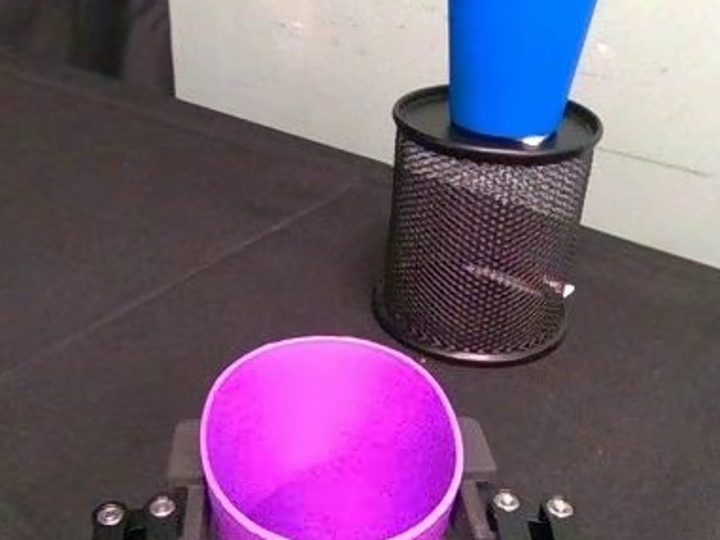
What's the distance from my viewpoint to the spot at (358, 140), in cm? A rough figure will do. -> Approx. 89 centimetres.
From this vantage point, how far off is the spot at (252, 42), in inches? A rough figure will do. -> Approx. 37 inches.
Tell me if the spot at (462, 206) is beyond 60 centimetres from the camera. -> No.
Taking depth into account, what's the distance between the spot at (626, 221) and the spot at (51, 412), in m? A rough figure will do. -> Approx. 0.59 metres.
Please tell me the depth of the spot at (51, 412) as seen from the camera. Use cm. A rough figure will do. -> Approx. 28 centimetres.
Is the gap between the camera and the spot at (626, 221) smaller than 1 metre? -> Yes.
